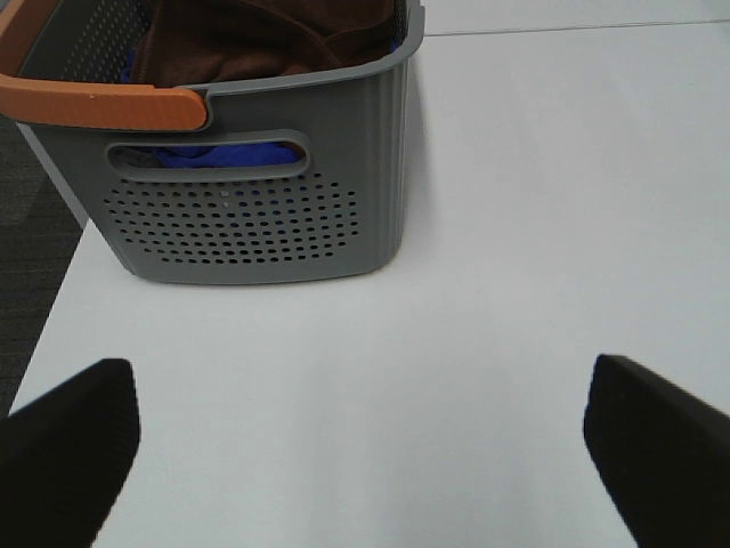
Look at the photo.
### To move the grey basket at x=245, y=223 toward the middle of the image, do I slide it right or left? Answer in JSON.
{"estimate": "right"}

### Suppose the right side of the image were blacked out. Would the part of the grey basket at x=245, y=223 be hidden? Answer in JSON.
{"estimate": "no"}

